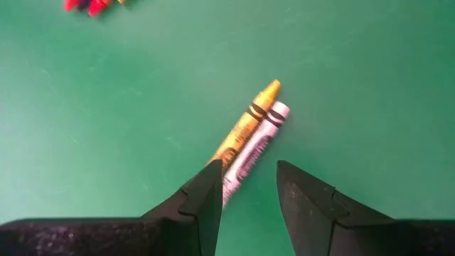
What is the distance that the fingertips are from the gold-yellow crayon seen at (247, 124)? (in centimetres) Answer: approx 2.6 centimetres
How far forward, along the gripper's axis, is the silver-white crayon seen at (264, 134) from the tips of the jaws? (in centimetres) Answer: About 1.7 centimetres, forward only.
